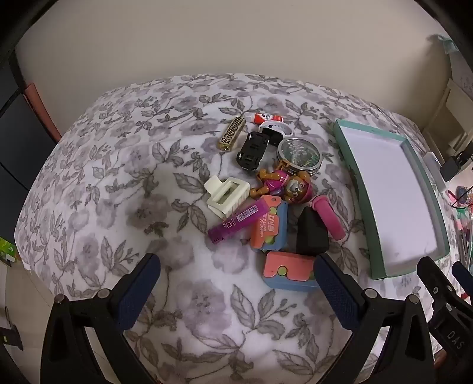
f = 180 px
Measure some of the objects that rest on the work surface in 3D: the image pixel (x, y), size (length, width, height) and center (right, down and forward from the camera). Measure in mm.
- pink cylindrical object: [321, 204]; [57, 21, 50]; [103, 36, 196] mm

